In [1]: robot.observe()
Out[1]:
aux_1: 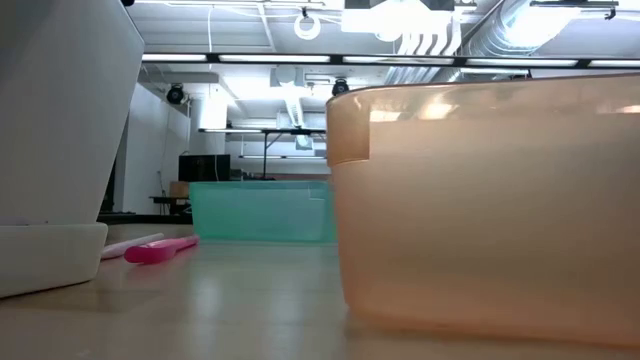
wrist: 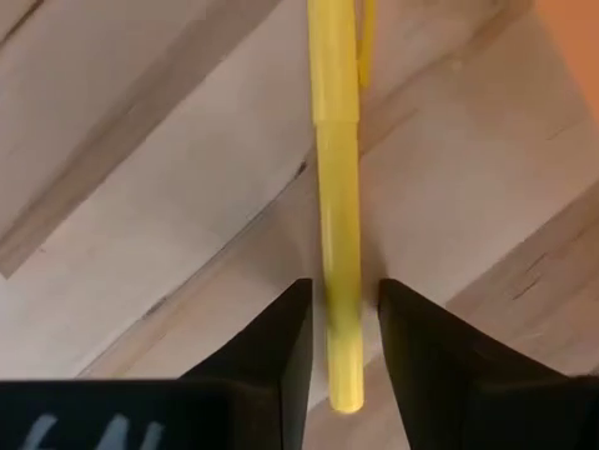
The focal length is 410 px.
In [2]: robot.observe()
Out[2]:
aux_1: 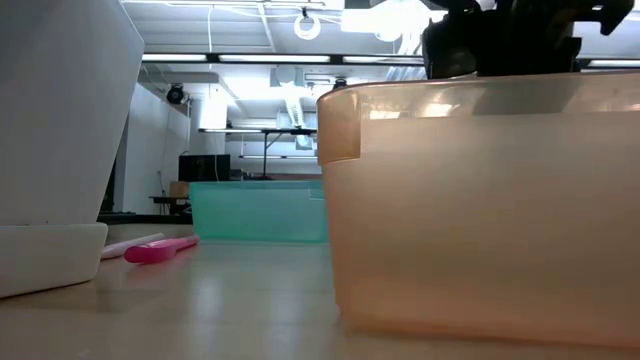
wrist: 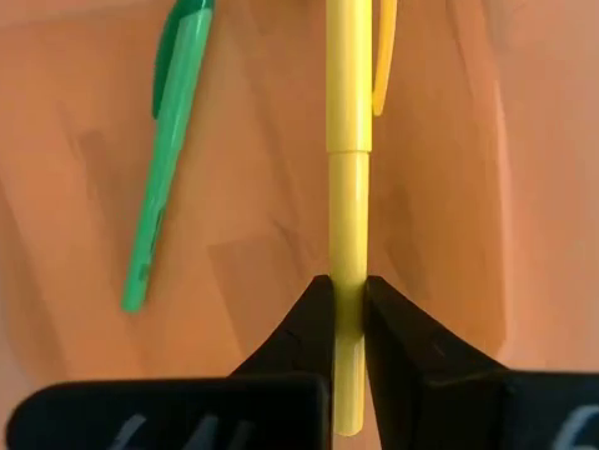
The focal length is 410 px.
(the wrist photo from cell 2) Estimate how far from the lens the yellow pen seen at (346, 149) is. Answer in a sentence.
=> The photo places the yellow pen seen at (346, 149) at a depth of 9.7 cm.
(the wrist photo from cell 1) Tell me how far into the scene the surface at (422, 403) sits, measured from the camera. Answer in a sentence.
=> The photo places the surface at (422, 403) at a depth of 7.7 cm.
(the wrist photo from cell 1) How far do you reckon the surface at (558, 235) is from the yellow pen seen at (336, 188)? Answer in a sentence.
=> Taking depth into account, the surface at (558, 235) and the yellow pen seen at (336, 188) are 5.9 cm apart.
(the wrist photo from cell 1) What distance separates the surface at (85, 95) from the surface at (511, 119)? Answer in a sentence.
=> Measured point to point, the surface at (85, 95) and the surface at (511, 119) are 11.3 cm apart.
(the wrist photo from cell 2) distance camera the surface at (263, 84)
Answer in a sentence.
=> In camera coordinates, the surface at (263, 84) has a depth of 16.8 cm.
